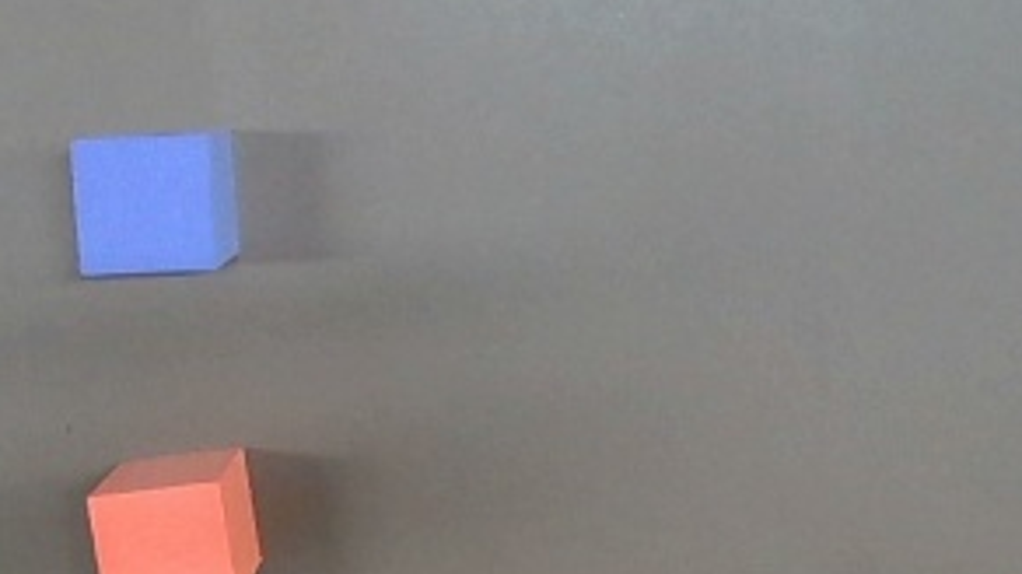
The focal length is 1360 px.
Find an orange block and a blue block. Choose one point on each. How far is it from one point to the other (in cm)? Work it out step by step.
Orange block: at (169, 516), depth ≈ 61.9 cm
Blue block: at (155, 197), depth ≈ 59.4 cm
Offset in the image plane ≈ 14.4 cm
Depth offset = 61.9 - 59.4 = 2.5 cm
Distance = sqrt(offset in the image plane^2 + depth offset^2) = sqrt(14.4^2 + 2.5^2) = 14.6 cm
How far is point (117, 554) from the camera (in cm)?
62.2
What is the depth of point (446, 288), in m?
0.663
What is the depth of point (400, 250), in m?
0.660
